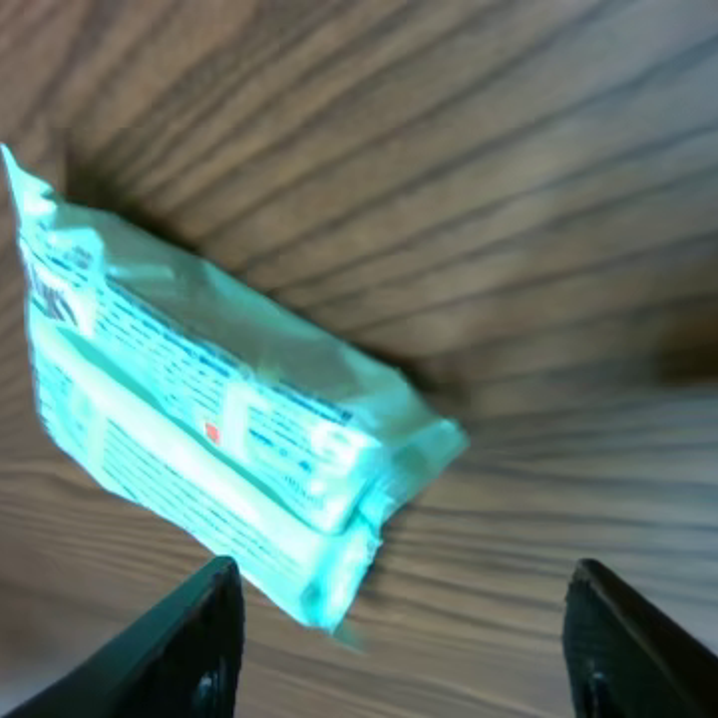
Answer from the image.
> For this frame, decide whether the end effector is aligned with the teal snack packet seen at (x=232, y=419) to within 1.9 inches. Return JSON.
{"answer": true}
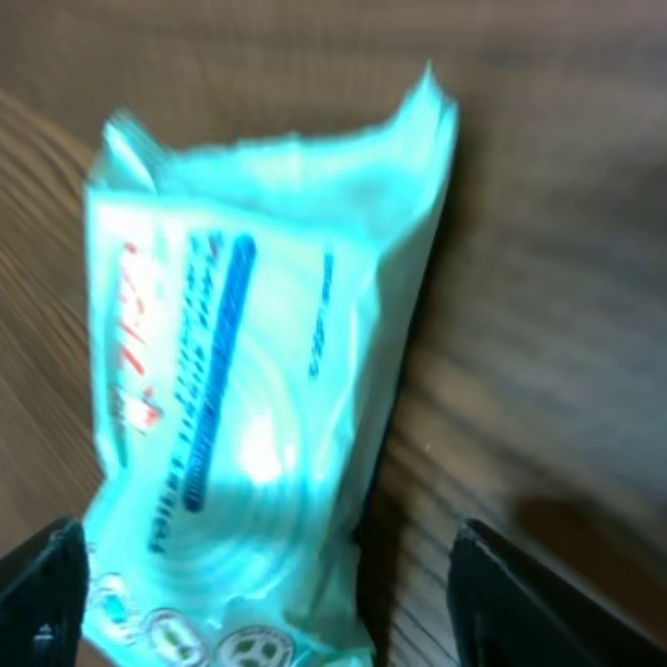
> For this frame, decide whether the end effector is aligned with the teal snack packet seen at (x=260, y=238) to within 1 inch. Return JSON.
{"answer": false}
